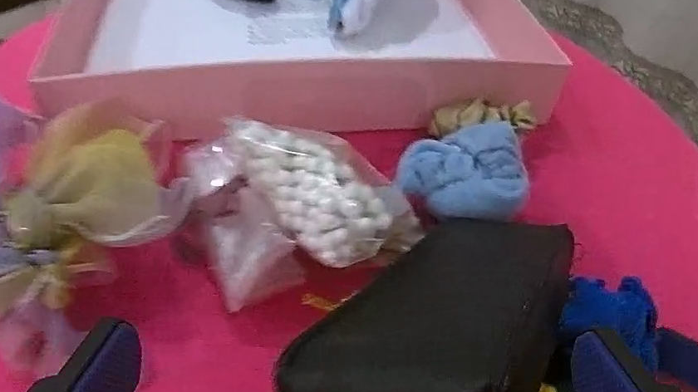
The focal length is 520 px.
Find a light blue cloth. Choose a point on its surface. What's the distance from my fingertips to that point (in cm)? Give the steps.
Where the fingertips would meet: at (349, 312), depth ≈ 13.1 cm
Light blue cloth: at (469, 173), depth ≈ 24.3 cm
Ahead = object depth - fingertip depth = 24.3 - 13.1 = 11.2 cm
Right of the fingertips ≈ 5.6 cm
Down from the fingertips ≈ -3.6 cm
Distance = √(ahead² + right² + down²) = √(11.2² + 5.6² + (-3.6)²) = 13.0 cm
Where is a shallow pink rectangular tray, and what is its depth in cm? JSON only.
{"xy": [353, 90], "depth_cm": 27.1}
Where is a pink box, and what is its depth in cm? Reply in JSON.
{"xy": [450, 38], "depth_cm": 37.8}
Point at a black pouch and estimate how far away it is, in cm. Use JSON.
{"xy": [427, 372], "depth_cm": 12.2}
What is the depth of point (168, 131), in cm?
26.4
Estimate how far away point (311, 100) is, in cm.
27.0
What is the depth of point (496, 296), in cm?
15.8
